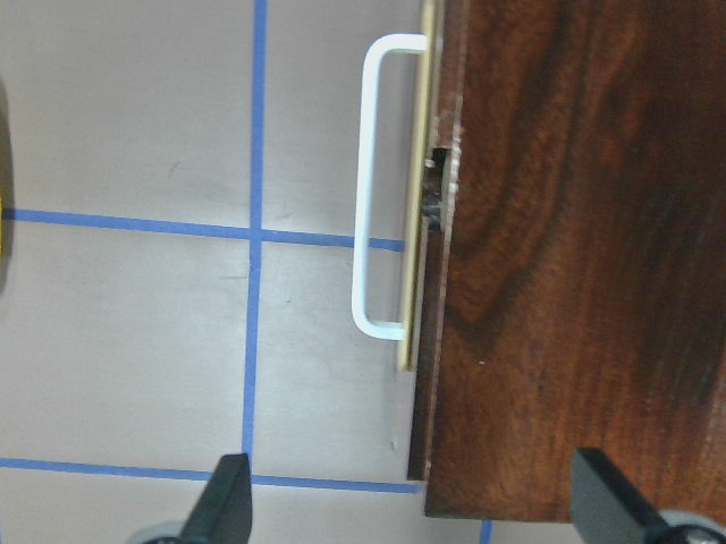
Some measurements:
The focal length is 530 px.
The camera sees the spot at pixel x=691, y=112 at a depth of 241 millimeters.
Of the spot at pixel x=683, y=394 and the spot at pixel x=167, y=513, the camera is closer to the spot at pixel x=683, y=394.
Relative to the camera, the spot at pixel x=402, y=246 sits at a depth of 462 millimeters.
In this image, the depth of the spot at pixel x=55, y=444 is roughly 493 millimeters.
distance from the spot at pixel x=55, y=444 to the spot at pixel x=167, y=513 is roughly 125 millimeters
